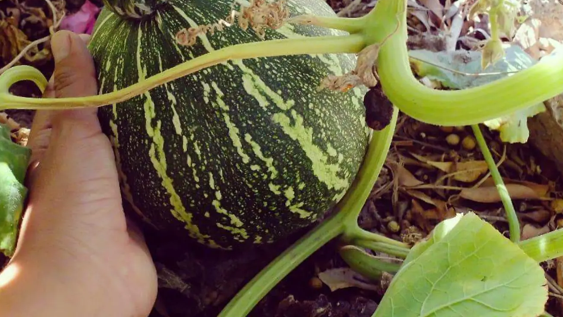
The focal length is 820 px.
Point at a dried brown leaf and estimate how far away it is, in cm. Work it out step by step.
Pixel: (494, 193)
Opposite edges: (458, 194), (542, 194)
Apparent span = 542 − 458 = 84 px
Actual span ≈ 6.2 cm
Distance from the camera = focal length × actual span / apparent span = 820 × 6.2 / 84 = 60.5 cm
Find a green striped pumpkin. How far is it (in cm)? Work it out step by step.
Pixel: (227, 115)
Opposite edges: (159, 5), (299, 228)
Apparent span = √((299 − 159)² + (228 − 5)²) = 263 px
Actual span ≈ 15.4 cm
Distance from the camera = focal length × actual span / apparent span = 820 × 15.4 / 263 = 48.0 cm
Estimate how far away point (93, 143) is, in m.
0.489
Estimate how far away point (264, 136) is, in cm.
47.0
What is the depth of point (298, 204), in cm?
49.2
